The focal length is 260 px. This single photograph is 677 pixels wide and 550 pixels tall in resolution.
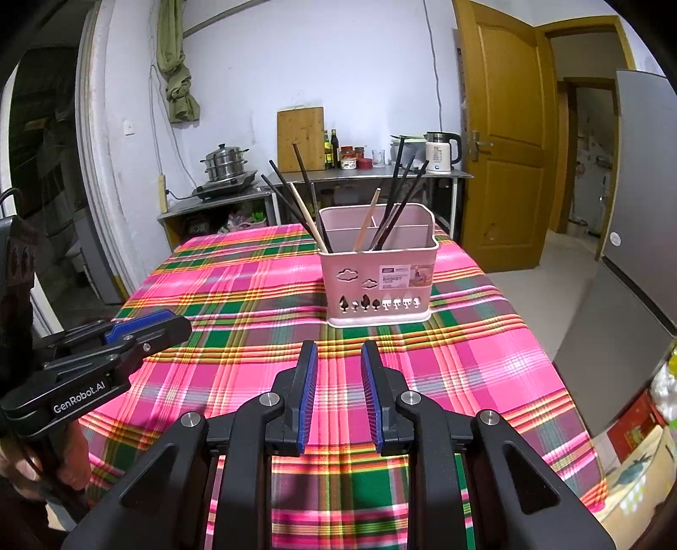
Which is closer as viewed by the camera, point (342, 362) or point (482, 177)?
point (342, 362)

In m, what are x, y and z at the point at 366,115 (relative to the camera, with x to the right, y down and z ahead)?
(0.196, -1.123, 1.459)

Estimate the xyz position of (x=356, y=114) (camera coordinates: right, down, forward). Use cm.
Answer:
(12.6, -112.5, 145.6)

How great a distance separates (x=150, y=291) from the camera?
1.586 feet

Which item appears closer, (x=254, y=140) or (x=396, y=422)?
(x=396, y=422)

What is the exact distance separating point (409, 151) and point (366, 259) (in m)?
1.41

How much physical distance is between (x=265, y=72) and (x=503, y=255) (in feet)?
6.93

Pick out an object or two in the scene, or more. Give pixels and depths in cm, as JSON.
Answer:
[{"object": "table", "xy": [262, 296], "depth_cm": 43.7}]

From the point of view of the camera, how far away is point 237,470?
5.0cm

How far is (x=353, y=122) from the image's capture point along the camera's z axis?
58.42 inches

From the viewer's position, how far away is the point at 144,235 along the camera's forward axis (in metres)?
1.17

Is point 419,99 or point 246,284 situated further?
point 419,99

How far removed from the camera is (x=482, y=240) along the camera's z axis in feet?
5.07

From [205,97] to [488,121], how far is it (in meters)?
1.87

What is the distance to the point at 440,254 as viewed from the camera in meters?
0.50

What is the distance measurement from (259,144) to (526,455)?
1.90 m

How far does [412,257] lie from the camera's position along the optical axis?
0.982 feet

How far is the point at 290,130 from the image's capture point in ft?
4.84
